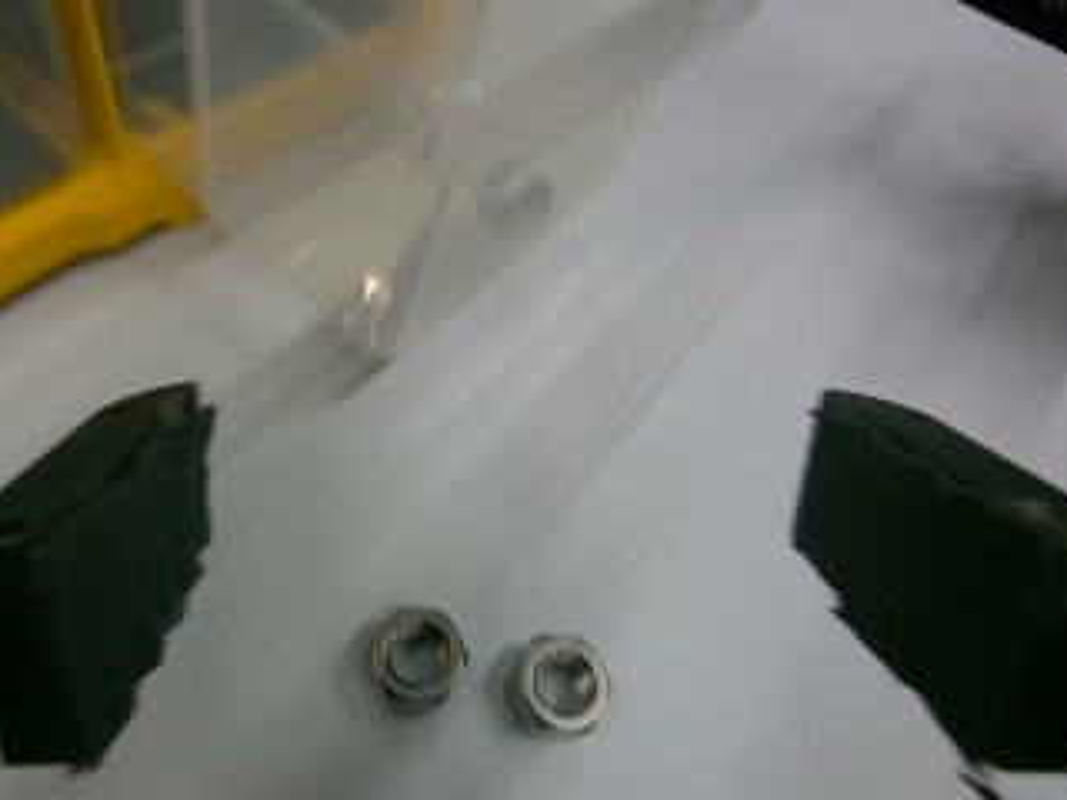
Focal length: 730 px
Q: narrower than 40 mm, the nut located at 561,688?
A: yes
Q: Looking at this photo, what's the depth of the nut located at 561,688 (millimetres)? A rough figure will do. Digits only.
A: 172
